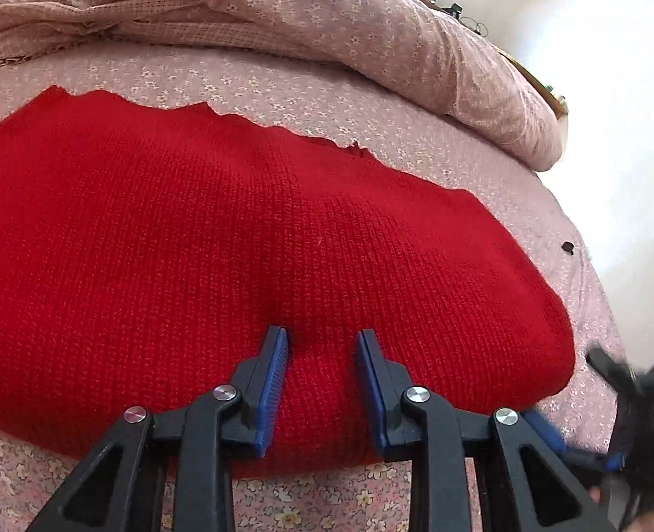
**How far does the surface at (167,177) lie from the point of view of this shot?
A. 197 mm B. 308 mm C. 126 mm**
C

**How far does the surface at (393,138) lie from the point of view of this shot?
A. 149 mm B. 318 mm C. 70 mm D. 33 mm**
B

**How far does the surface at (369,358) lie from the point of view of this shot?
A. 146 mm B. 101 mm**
B

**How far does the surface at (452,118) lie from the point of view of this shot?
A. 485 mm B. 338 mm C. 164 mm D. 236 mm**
A

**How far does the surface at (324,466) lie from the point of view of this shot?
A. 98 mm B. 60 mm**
A

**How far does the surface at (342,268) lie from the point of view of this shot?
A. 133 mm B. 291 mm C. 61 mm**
A

